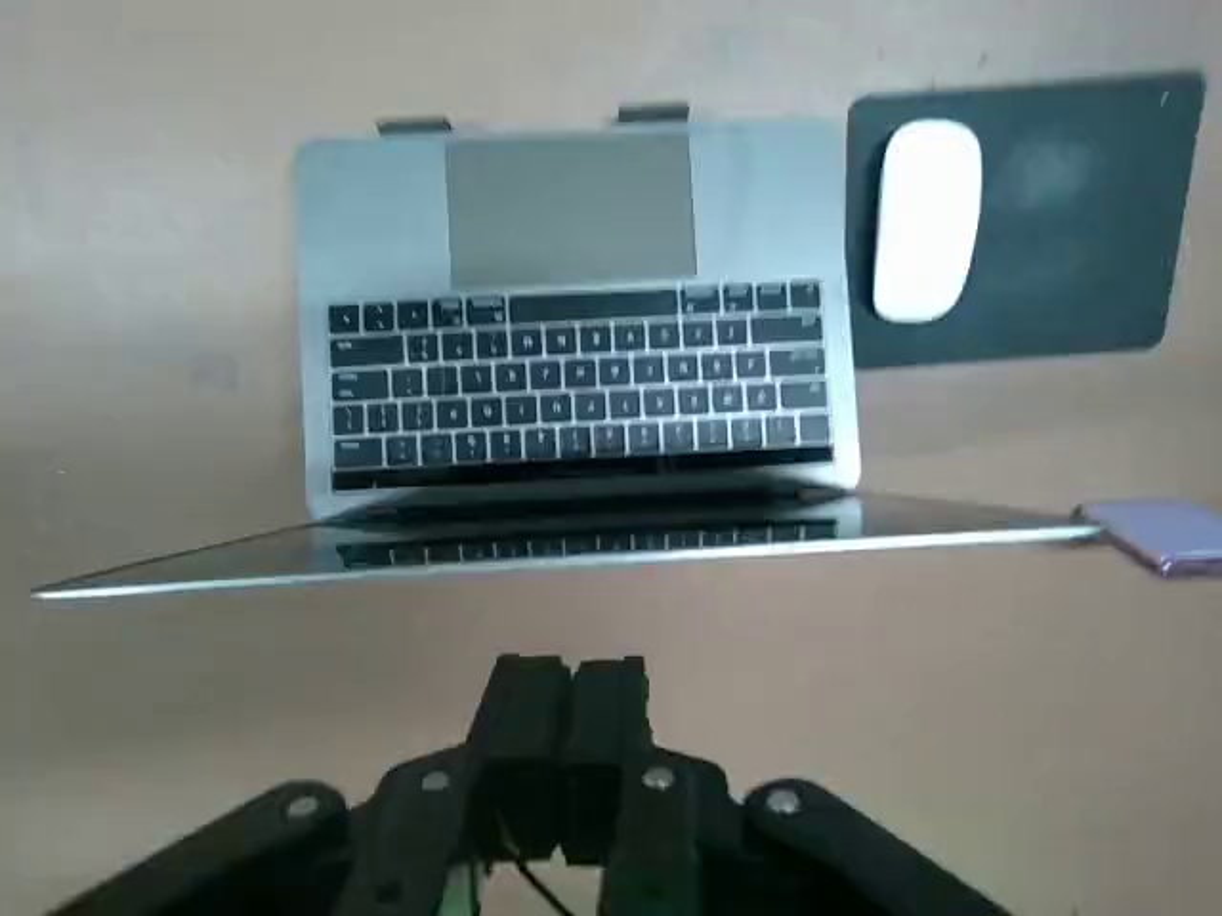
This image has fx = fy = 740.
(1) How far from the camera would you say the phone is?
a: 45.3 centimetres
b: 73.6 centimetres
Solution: a: 45.3 centimetres
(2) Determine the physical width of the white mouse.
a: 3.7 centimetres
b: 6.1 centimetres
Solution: b: 6.1 centimetres
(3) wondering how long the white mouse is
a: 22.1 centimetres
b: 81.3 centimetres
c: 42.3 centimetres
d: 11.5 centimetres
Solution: d: 11.5 centimetres
